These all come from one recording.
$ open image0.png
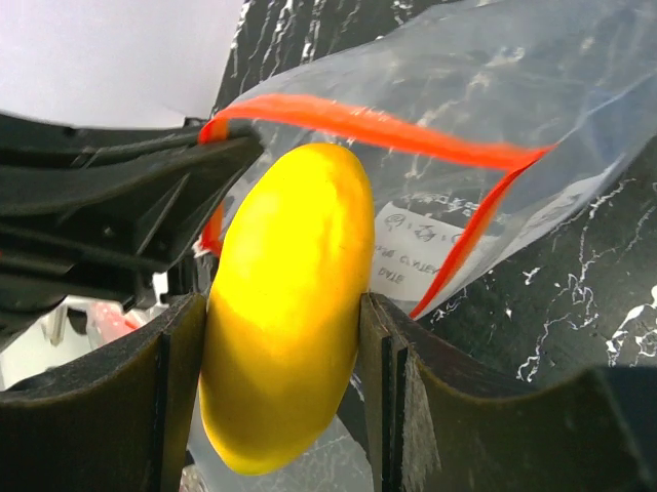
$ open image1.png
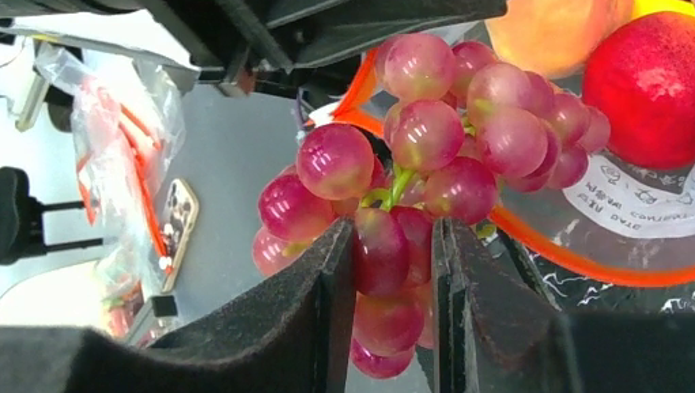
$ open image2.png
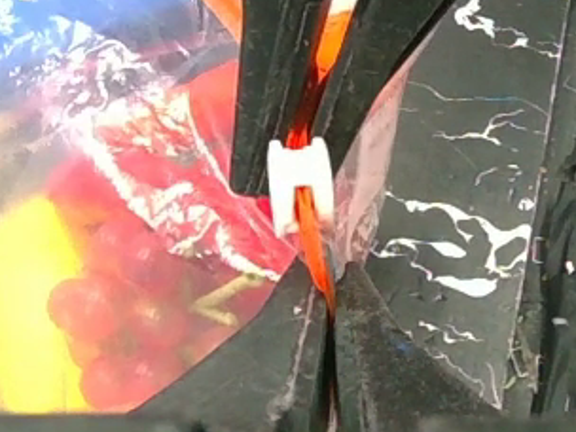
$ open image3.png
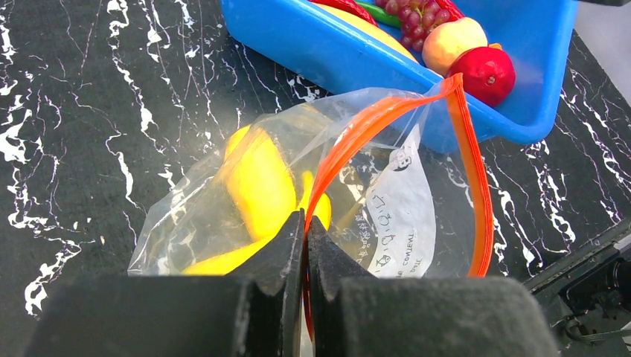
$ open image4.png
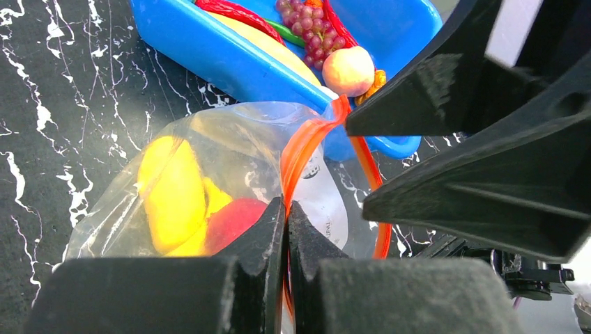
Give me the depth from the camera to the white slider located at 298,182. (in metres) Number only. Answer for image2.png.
0.137

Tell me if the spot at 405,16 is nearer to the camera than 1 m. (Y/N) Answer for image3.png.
Y

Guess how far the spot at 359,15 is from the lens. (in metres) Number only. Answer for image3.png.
0.429

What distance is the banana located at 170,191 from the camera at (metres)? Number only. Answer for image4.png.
0.281

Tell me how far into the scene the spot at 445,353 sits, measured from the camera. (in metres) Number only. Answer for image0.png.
0.092

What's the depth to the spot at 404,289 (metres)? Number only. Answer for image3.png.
0.034

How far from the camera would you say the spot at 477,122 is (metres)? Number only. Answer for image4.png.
0.183

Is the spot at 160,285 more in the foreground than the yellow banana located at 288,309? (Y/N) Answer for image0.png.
N

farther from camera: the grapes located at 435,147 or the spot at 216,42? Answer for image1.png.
spot at 216,42

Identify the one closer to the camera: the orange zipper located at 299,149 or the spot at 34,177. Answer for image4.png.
orange zipper located at 299,149

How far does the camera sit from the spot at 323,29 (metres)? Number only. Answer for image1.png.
0.210

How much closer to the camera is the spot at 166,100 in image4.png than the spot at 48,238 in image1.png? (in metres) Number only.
1.871

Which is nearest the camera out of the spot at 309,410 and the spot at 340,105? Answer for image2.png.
spot at 309,410

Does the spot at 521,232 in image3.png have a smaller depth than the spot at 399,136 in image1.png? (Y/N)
N

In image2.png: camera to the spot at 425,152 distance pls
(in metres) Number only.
0.388

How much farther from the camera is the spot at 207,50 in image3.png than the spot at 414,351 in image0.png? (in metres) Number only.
0.299

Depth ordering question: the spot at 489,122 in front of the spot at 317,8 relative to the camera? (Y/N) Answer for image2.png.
N

